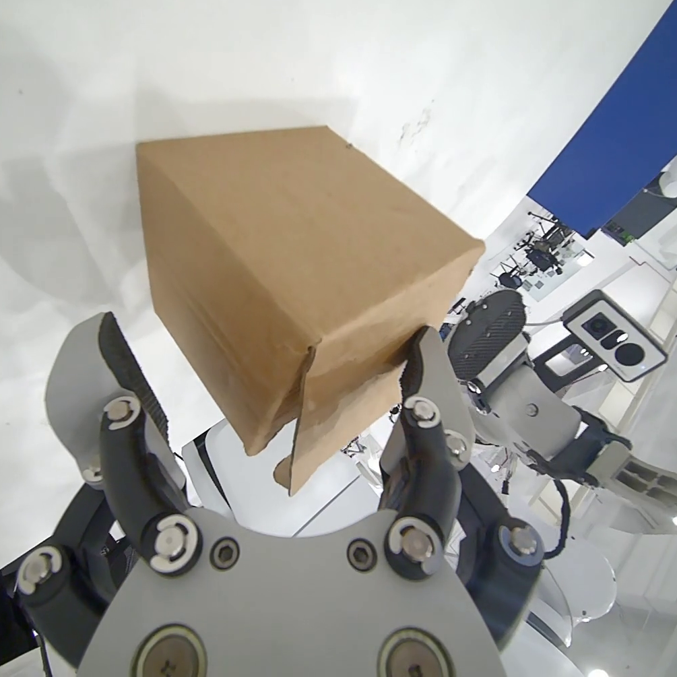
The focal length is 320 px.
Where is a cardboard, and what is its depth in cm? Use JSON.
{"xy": [296, 268], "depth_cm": 7.6}
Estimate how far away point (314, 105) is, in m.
0.119
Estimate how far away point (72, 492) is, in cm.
24.3
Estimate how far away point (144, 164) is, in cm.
9.0
